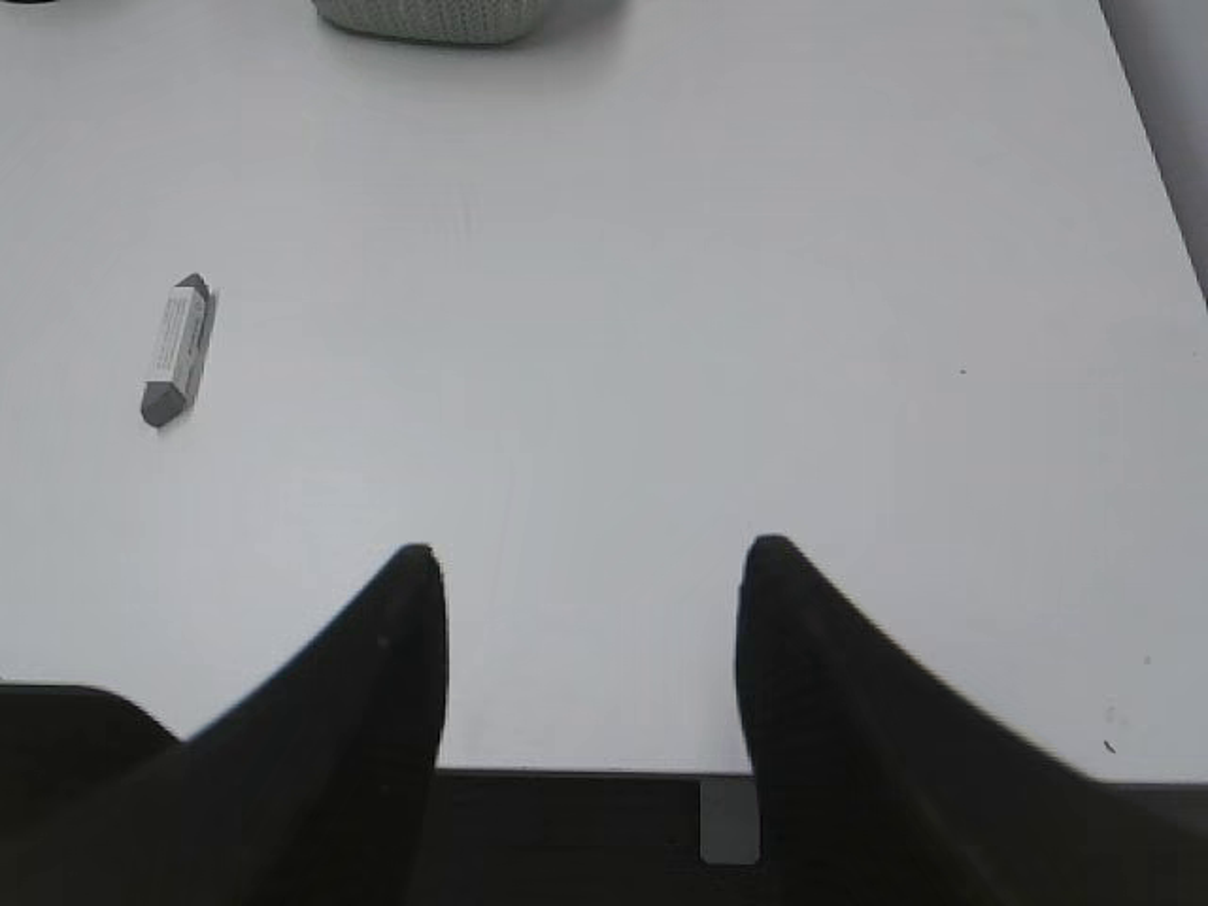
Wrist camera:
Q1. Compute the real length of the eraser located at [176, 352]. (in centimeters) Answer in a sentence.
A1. The real-world length of the eraser located at [176, 352] comes to approximately 6.5 cm.

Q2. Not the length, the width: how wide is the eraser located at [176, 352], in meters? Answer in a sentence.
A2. For the eraser located at [176, 352], the width is 0.020 m.

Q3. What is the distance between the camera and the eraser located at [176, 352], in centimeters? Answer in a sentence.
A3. The distance from the camera to the eraser located at [176, 352] is 35.9 cm.

